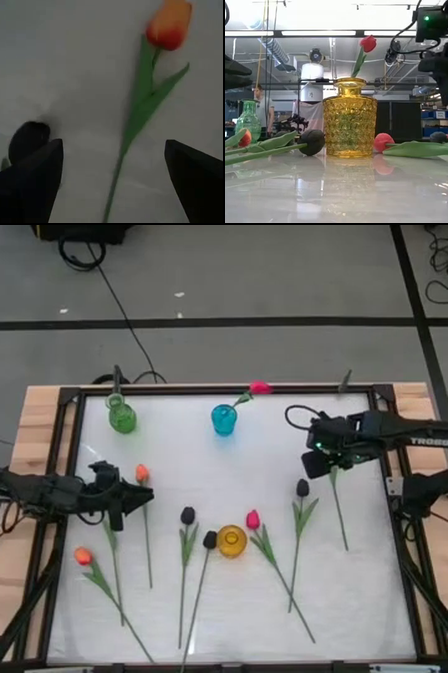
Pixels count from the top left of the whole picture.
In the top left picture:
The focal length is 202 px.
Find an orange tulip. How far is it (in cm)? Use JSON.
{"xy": [169, 23], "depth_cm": 17.0}
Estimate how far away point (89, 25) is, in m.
0.194
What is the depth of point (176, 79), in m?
0.195
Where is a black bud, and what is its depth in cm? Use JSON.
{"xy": [29, 139], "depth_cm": 17.7}
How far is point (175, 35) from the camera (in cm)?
17.1
